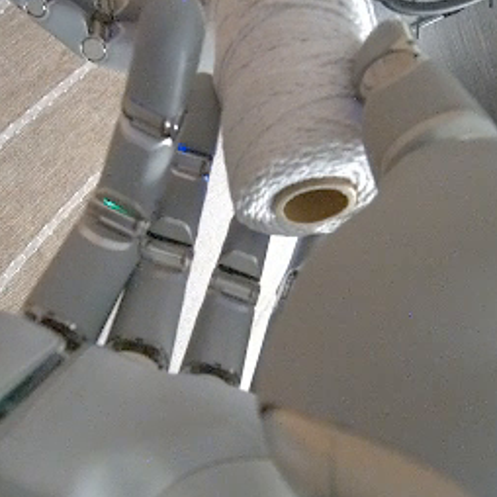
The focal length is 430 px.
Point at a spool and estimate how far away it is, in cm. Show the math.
Position in the image: (292, 63)
Edges: (214, 69), (359, 69)
Size in pixels = 359 - 214 = 145 px
True size ≈ 4.1 cm
Distance from the camera = focal length * true size / size in pixels = 430 * 4.1 / 145 = 12.2 cm
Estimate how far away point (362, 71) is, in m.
0.109
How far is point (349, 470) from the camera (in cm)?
5.6
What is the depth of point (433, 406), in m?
0.055
